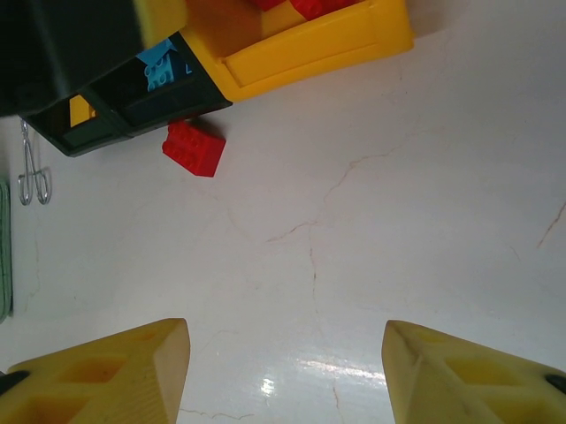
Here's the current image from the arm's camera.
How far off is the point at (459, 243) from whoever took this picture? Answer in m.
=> 0.178
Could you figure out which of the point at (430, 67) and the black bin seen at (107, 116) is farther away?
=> black bin seen at (107, 116)
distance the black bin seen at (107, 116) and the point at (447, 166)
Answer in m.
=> 0.260
